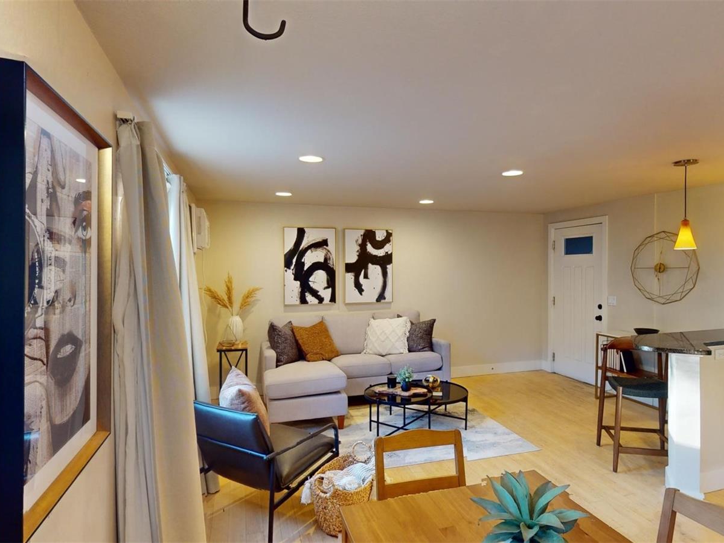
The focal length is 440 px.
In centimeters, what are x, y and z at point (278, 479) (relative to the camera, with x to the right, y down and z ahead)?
(-44, 112, 237)

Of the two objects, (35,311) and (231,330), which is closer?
(35,311)

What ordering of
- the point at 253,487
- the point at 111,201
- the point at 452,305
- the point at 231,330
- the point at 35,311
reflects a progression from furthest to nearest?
1. the point at 452,305
2. the point at 231,330
3. the point at 253,487
4. the point at 111,201
5. the point at 35,311

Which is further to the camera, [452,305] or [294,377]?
[452,305]

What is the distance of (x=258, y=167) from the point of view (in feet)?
11.0

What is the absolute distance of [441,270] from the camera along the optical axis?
5.78 meters

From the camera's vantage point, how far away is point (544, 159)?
2.98 m

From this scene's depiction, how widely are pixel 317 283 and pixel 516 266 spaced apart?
9.27 feet

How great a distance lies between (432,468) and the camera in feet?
10.7

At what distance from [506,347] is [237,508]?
14.0ft

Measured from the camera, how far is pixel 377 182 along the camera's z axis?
3.90 m

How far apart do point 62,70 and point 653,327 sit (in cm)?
517

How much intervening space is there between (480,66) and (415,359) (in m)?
3.58

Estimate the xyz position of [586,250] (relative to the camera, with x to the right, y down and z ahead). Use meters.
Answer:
(2.86, -0.27, 5.34)

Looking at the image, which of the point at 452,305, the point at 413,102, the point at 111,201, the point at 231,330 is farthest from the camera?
the point at 452,305

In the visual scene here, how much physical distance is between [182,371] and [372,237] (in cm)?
392

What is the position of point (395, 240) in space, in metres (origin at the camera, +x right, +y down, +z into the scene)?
(0.44, -0.40, 5.59)

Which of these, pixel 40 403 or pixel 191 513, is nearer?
pixel 40 403

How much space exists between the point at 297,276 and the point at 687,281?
13.5 ft

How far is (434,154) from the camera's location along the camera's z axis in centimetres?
290

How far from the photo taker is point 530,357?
6.09 meters

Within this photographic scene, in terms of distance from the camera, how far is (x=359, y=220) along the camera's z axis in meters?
5.47

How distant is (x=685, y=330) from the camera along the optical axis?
13.5 ft
